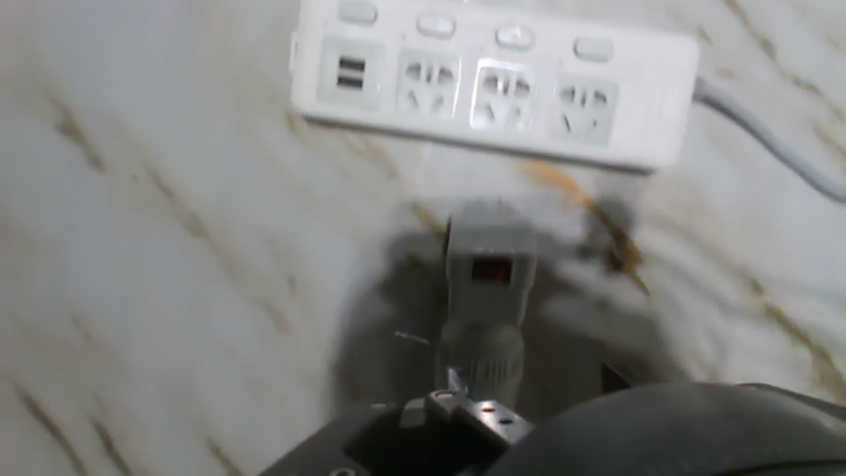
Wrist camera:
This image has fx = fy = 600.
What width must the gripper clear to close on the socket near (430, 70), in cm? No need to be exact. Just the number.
3
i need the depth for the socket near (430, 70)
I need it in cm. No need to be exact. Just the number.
32
